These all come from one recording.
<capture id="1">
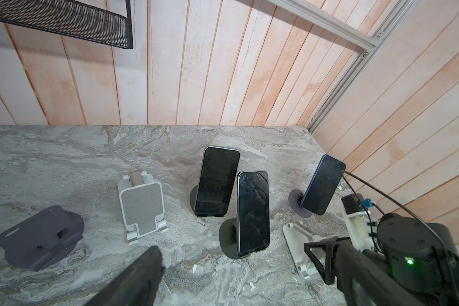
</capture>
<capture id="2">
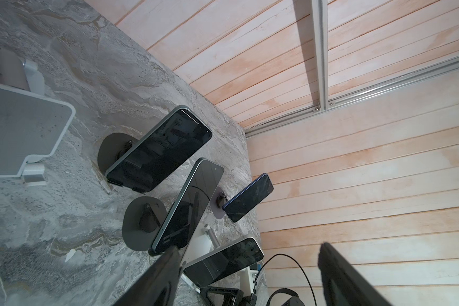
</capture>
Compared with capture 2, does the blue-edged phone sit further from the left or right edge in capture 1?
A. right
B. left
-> B. left
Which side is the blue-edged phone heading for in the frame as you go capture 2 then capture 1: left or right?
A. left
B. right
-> B. right
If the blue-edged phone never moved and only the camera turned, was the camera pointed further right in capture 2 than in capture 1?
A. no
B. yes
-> B. yes
